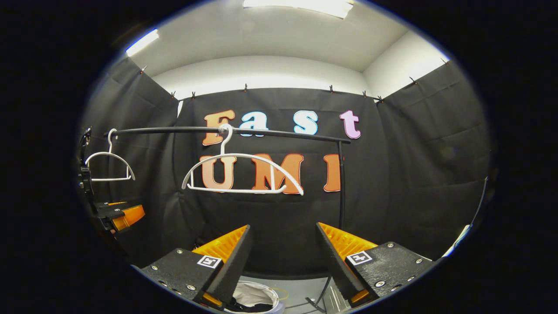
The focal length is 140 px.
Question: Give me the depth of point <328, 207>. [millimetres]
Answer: 932 mm

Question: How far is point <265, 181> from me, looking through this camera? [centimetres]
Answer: 98 cm

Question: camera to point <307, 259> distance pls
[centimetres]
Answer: 87 cm

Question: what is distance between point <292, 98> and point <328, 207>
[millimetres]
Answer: 1041 mm

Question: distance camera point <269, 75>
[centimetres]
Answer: 165 cm

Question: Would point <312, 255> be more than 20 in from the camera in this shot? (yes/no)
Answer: yes

